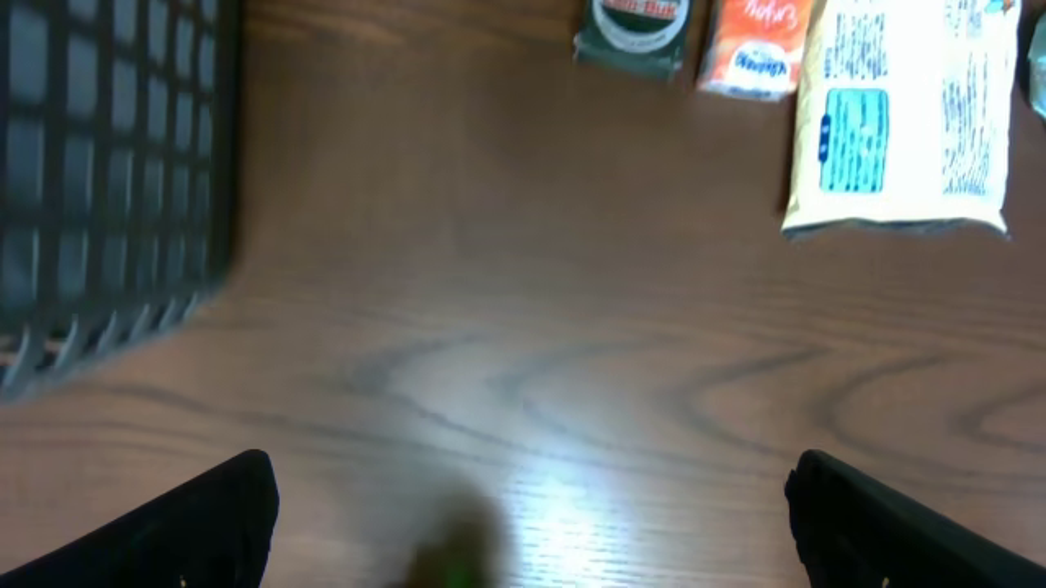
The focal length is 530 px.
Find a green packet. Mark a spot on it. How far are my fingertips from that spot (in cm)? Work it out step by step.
Where the fingertips would meet: at (521, 483), depth: about 9.5 cm
Green packet: at (630, 38), depth: about 30.5 cm
Forward = object depth - fingertip depth = 30.5 - 9.5 = 21.0 cm
Right of the fingertips: about 6.0 cm
Down from the fingertips: about -18.2 cm
Straight-line distance = sqrt(forward^2 + right^2 + down^2) = sqrt(21.0^2 + 6.0^2 + (-18.2)^2) = 28.4 cm
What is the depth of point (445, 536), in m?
0.353
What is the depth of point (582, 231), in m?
0.337
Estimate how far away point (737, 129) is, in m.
0.332
